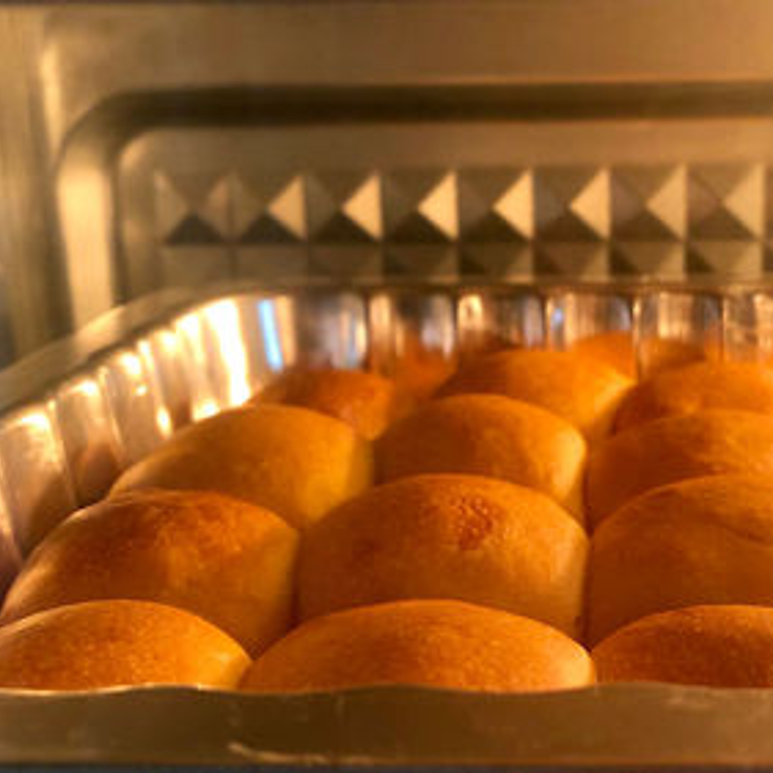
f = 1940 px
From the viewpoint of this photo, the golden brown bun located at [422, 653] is 35 cm away.
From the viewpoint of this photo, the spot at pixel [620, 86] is 52 cm away.
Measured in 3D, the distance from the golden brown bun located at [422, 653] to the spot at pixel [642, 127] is 22 cm.
